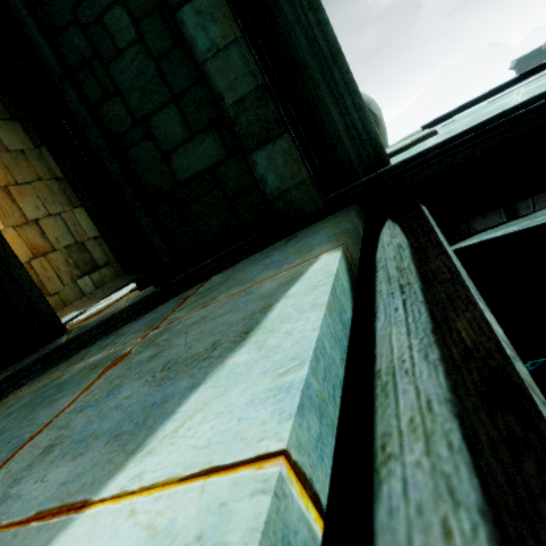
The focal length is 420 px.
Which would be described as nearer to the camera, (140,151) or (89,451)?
(89,451)

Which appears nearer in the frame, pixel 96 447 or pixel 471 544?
pixel 471 544

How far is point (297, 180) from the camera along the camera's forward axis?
11.9 feet

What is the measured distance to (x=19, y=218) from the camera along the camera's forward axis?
813cm

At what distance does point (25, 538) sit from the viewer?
929mm

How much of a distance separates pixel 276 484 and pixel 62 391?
209 cm

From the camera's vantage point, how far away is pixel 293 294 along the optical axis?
71.3 inches

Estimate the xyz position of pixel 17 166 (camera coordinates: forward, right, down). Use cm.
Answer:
(867, -526, -214)

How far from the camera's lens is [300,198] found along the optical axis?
3661 mm

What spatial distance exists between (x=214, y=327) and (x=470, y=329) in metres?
1.13

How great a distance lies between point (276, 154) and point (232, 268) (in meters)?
1.01

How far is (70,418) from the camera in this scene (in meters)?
1.72

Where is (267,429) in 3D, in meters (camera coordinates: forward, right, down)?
(0.88, -0.01, 0.34)

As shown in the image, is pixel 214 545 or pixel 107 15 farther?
pixel 107 15

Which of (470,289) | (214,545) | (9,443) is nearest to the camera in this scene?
(214,545)

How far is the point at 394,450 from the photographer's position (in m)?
0.89

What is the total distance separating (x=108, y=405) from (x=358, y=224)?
7.12 feet

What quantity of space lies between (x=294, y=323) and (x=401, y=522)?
2.59 feet

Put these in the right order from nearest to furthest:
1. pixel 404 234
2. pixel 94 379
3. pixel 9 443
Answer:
pixel 9 443 → pixel 94 379 → pixel 404 234

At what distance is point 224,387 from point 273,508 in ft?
1.88

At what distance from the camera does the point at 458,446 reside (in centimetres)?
82

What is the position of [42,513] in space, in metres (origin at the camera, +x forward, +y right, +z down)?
(1.01, -0.59, 0.62)

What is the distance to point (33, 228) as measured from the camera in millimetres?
8338
